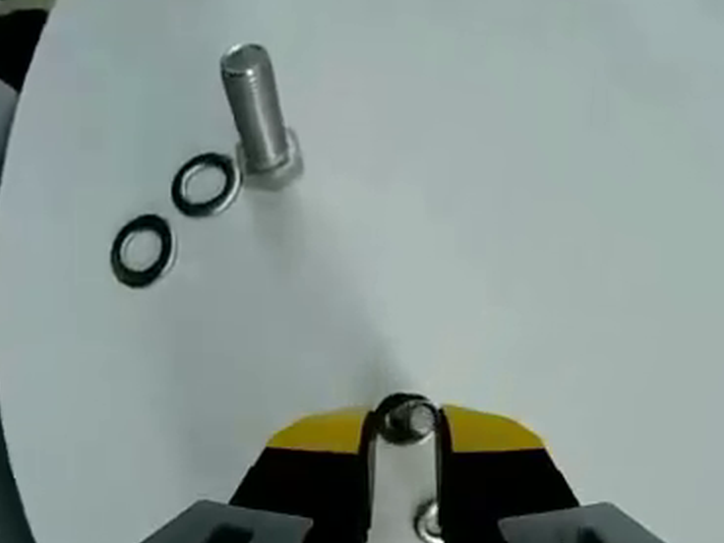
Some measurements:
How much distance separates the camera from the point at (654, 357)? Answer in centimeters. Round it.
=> 16cm
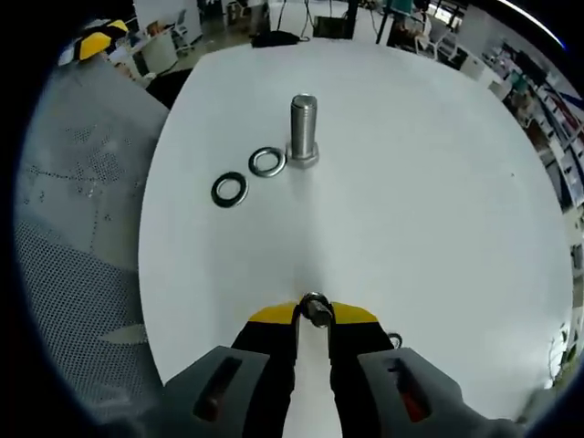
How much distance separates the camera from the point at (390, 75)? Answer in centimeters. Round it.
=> 27cm
